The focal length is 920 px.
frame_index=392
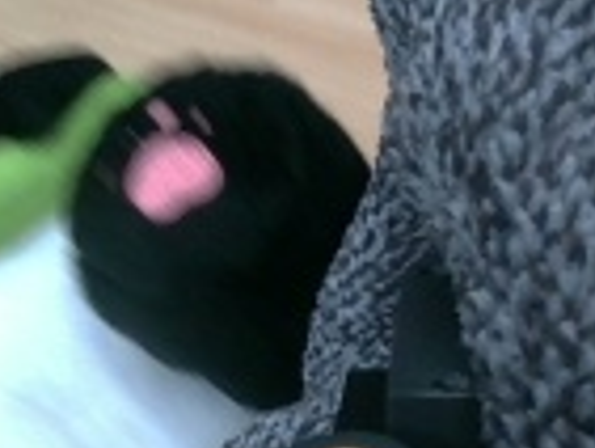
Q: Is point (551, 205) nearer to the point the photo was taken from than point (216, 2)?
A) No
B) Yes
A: B) Yes
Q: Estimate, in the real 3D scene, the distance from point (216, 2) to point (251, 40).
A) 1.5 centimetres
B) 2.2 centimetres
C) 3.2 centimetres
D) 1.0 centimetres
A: C) 3.2 centimetres
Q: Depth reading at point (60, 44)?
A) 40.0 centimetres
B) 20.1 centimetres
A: A) 40.0 centimetres
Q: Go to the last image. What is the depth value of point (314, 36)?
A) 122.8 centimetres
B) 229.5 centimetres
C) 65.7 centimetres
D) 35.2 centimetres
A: D) 35.2 centimetres
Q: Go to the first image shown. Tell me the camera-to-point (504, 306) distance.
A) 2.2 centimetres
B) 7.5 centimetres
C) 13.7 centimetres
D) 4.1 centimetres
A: B) 7.5 centimetres
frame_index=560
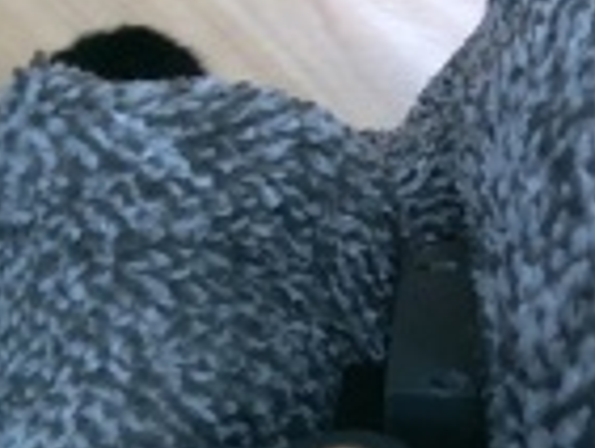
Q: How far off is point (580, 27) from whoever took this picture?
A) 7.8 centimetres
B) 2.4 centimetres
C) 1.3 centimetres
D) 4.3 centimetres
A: A) 7.8 centimetres
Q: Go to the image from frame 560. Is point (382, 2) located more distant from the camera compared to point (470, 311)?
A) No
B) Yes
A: B) Yes
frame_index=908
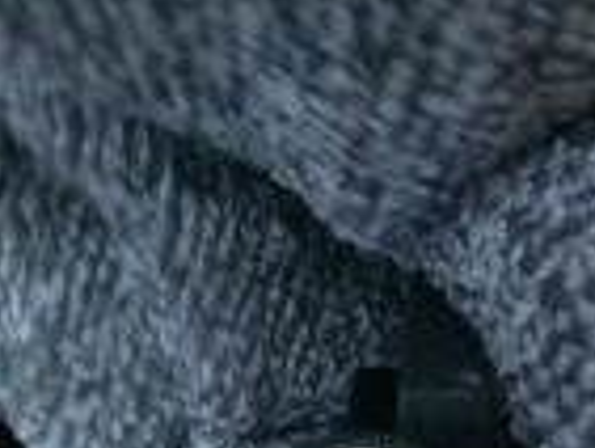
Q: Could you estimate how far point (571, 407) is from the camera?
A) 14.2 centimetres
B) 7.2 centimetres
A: B) 7.2 centimetres
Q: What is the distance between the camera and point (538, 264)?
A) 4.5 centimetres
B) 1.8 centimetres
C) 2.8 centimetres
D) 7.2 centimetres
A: D) 7.2 centimetres
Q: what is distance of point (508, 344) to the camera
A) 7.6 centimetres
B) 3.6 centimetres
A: A) 7.6 centimetres
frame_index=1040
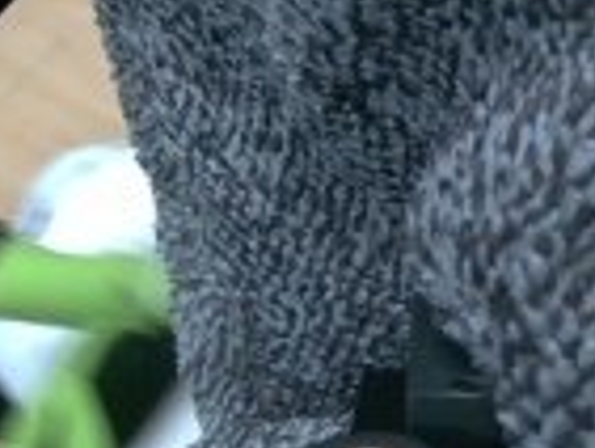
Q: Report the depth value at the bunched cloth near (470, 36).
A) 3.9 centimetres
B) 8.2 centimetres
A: B) 8.2 centimetres
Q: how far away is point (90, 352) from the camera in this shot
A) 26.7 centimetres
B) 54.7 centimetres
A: A) 26.7 centimetres
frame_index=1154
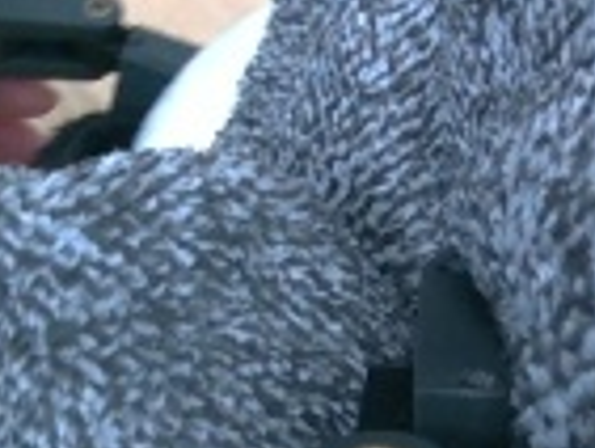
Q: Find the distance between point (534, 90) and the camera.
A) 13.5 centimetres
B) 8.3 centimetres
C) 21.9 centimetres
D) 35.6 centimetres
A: B) 8.3 centimetres
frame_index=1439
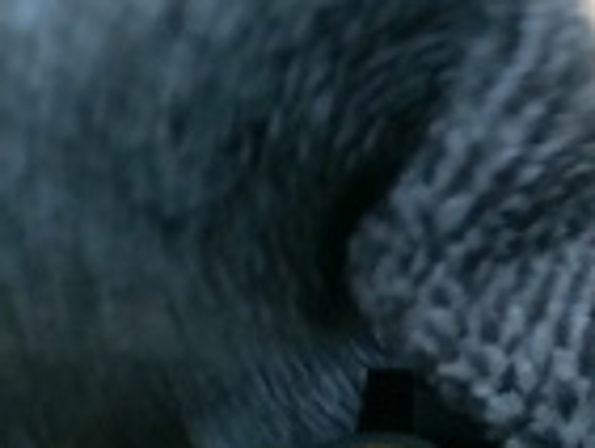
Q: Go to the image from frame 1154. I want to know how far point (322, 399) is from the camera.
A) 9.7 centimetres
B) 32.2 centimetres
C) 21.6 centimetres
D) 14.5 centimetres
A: A) 9.7 centimetres
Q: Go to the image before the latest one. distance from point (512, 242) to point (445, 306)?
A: 1.1 centimetres
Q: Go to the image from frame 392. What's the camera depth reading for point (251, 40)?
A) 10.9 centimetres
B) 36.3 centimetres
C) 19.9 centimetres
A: B) 36.3 centimetres
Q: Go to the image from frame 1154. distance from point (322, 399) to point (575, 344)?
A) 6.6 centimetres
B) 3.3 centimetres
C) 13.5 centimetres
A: B) 3.3 centimetres
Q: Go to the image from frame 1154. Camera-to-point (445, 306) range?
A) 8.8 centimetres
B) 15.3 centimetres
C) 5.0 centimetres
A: A) 8.8 centimetres
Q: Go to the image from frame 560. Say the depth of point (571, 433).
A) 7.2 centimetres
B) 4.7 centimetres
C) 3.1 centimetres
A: A) 7.2 centimetres
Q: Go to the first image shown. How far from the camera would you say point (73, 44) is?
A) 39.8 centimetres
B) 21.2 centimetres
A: A) 39.8 centimetres
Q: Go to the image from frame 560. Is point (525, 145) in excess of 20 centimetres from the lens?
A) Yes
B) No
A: B) No
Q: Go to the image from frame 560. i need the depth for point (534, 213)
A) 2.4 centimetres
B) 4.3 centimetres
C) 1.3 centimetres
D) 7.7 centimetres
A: D) 7.7 centimetres
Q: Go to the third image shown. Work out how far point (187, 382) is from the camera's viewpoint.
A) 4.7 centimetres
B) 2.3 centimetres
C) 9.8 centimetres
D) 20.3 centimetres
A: C) 9.8 centimetres
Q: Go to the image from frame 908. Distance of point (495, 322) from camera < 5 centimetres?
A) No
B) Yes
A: A) No
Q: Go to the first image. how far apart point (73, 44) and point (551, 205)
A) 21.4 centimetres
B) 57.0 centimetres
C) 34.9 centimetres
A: C) 34.9 centimetres
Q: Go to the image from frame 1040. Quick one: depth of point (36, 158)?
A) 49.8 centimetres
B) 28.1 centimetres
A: A) 49.8 centimetres
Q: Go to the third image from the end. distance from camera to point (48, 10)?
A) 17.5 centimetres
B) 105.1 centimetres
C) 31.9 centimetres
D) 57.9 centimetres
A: D) 57.9 centimetres
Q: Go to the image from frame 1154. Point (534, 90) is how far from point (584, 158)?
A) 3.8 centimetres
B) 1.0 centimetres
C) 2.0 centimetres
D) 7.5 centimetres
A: B) 1.0 centimetres
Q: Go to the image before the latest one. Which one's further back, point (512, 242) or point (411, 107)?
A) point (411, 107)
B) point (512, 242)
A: A) point (411, 107)
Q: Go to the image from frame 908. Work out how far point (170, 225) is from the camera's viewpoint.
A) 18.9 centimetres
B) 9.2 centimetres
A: B) 9.2 centimetres
